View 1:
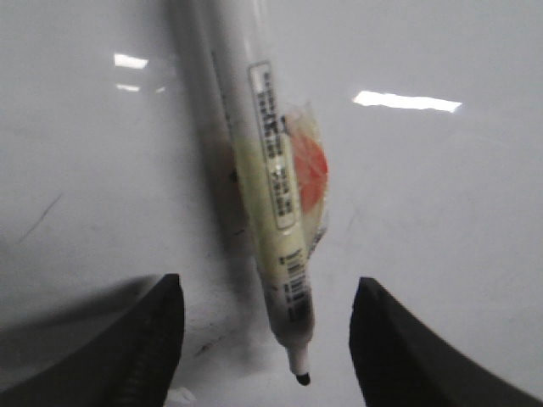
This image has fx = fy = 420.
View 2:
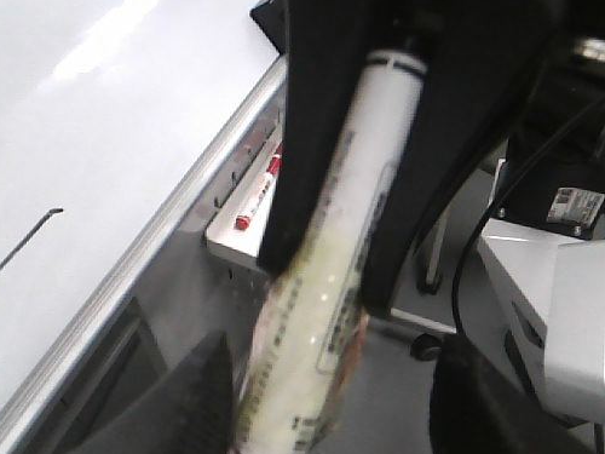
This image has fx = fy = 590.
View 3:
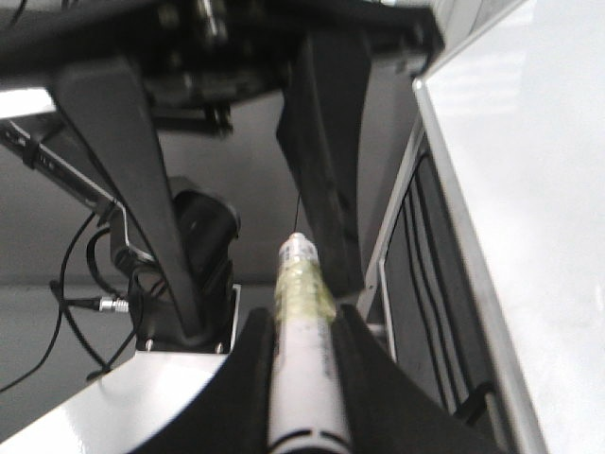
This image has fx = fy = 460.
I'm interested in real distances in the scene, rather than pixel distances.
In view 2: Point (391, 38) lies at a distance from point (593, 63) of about 4.0 centimeters.
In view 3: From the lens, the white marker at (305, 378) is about 8.1 centimeters away.
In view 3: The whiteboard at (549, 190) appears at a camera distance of 45.2 centimeters.
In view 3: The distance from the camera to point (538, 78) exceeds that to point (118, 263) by 14.3 centimeters.
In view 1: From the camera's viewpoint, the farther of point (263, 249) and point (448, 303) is point (448, 303).
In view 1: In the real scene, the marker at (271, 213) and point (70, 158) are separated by 5.2 centimeters, point to point.
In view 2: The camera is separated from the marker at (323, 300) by 10.8 centimeters.
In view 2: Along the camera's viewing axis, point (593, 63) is 11.4 centimeters out.
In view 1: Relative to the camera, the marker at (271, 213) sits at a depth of 10.6 centimeters.
